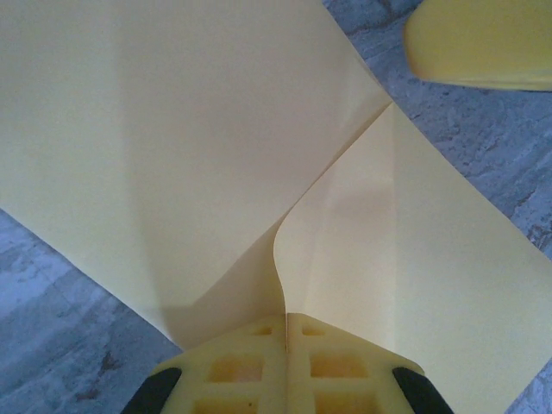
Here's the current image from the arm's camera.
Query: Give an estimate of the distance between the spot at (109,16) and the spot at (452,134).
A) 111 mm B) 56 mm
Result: A) 111 mm
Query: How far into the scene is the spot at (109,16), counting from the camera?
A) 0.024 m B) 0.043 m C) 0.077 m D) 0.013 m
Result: C) 0.077 m
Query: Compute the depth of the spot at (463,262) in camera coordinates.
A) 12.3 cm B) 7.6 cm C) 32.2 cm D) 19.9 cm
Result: A) 12.3 cm
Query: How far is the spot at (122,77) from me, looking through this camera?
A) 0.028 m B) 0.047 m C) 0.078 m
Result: C) 0.078 m
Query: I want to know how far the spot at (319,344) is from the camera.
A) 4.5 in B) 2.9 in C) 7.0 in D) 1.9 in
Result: B) 2.9 in
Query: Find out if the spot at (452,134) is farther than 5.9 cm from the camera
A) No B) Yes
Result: B) Yes
